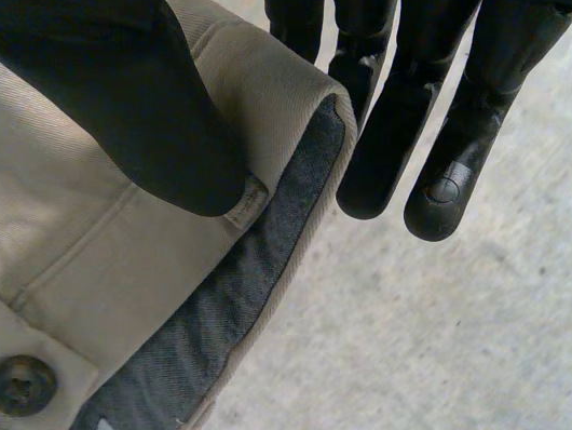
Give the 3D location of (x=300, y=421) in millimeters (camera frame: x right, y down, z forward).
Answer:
(23, 329, 665)

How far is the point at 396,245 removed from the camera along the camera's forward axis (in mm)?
687

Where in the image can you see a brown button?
[21, 385]

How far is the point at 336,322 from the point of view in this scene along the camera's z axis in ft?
2.242

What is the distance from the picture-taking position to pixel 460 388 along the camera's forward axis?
0.624m

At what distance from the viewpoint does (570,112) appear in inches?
26.34

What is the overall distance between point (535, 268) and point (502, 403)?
0.687 feet

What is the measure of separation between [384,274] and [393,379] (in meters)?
0.163

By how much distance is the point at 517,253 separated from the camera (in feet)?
2.116

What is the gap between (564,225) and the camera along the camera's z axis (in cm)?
63.8

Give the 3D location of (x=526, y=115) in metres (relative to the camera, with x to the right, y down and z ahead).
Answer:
(0.394, -0.164, 0.683)

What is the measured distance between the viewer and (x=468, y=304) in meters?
0.646

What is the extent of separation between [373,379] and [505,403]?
0.195m

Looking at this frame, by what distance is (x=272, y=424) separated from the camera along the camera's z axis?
0.674m

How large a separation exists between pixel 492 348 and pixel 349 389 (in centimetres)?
22.9

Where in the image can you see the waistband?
(284, 111)
